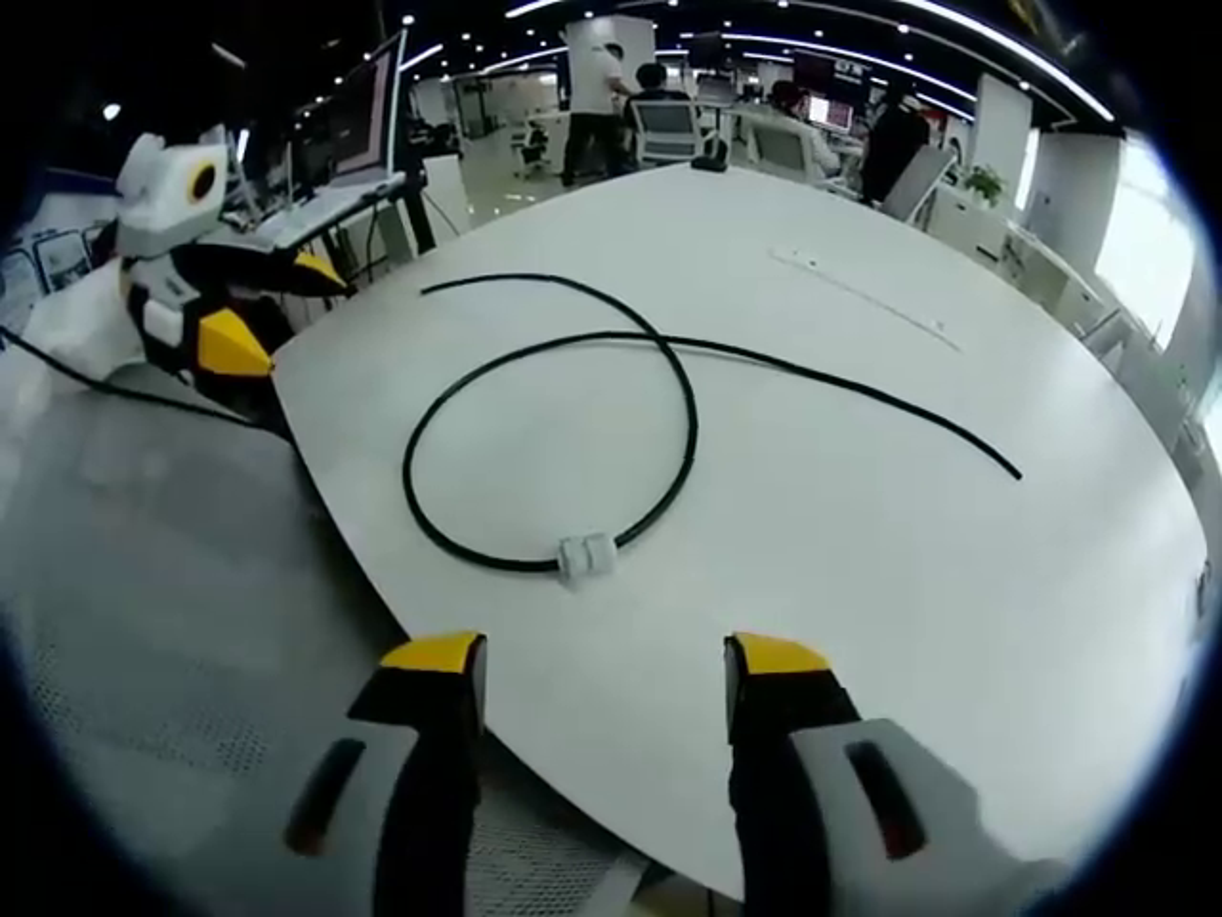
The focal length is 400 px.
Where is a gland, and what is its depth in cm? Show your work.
Location: (589, 553)
Endpoints: (557, 561), (616, 554)
Span in the image = √((616 − 557)² + (561 − 554)²) = 59 px
Real span ≈ 3.3 cm
Distance from the camera = focal length × real span / span in the image = 400 × 3.3 / 59 = 22.4 cm
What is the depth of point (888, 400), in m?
0.293
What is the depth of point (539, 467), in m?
0.268
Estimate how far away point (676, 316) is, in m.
0.372
